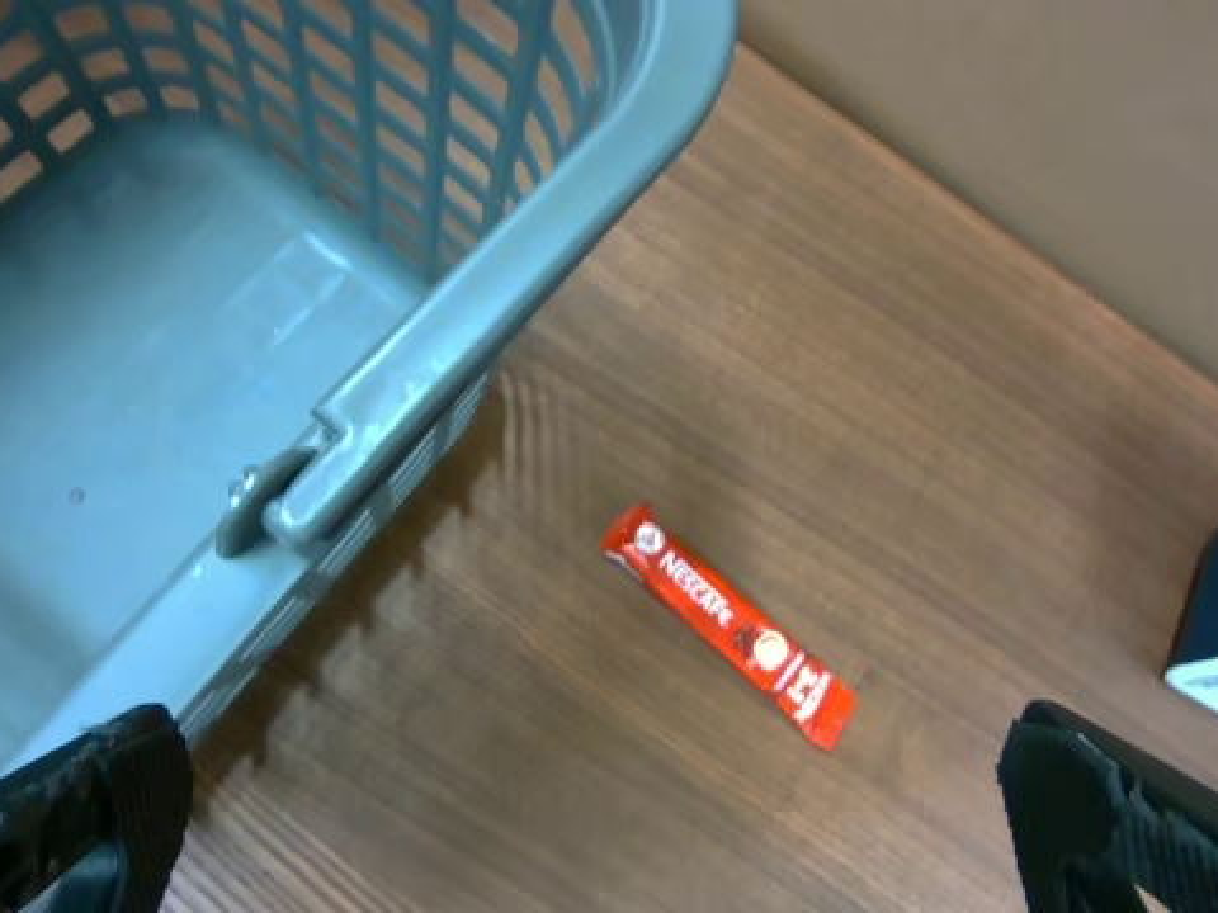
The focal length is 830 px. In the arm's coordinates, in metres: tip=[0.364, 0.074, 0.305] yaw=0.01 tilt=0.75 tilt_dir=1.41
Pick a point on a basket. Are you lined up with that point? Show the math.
Basket: pixel (189, 226)
Spot straight below the gripper: (495, 705)
Offset right in the image ≈ -0.163 m
Offset up in the image ≈ 0.225 m
Image right, in the arm's axes = (cos(yaw), sin(yaw)) = (cos(0.01), sin(0.01)) = (1.000, 0.010)
Image up, in the arm's axes = (-sin(yaw), cos(yaw)) = (-0.010, 1.000)
Move = offset right * image right + offset up * image up = -0.163 * (1.000, 0.010) + 0.225 * (-0.010, 1.000) = (-0.165, 0.223) m
Goal = tip + move = (0.364, 0.074) + (-0.165, 0.223) = (0.199, 0.297) m
Distance to move = sqrt((-0.165)^2 + 0.223^2) = 0.277 m
Lined up (within 0.02 m)? 0.277 >= 0.02, so no
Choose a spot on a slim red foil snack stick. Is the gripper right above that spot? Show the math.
Slim red foil snack stick: pixel (686, 584)
Spot straight below the gripper: (495, 705)
Offset right in the image ≈ 0.094 m
Offset up in the image ≈ 0.060 m
Image right, in the arm's axes = (cos(yaw), sin(yaw)) = (cos(0.01), sin(0.01)) = (1.000, 0.010)
Image up, in the arm's axes = (-sin(yaw), cos(yaw)) = (-0.010, 1.000)
Move = offset right * image right + offset up * image up = 0.094 * (1.000, 0.010) + 0.060 * (-0.010, 1.000) = (0.093, 0.061) m
Goal = tip + move = (0.364, 0.074) + (0.093, 0.061) = (0.457, 0.135) m
Distance to move = sqrt(0.093^2 + 0.061^2) = 0.111 m
Lined up (within 0.02 m)? 0.111 >= 0.02, so no
